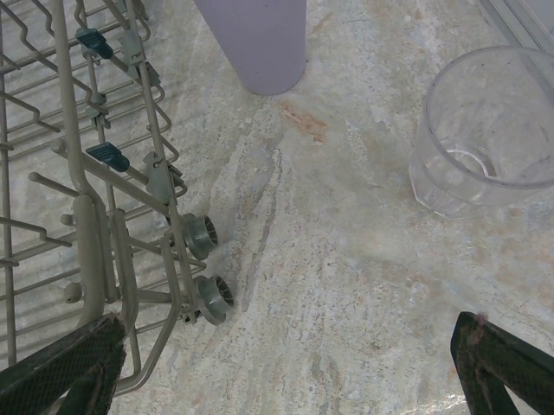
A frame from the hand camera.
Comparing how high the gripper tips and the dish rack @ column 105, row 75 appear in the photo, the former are lower.
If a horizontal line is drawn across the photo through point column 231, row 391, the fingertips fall above it.
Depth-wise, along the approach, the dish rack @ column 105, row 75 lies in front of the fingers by 293 millimetres.
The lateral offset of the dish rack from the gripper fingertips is 184 millimetres to the left.
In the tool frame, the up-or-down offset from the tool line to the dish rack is 45 millimetres up.
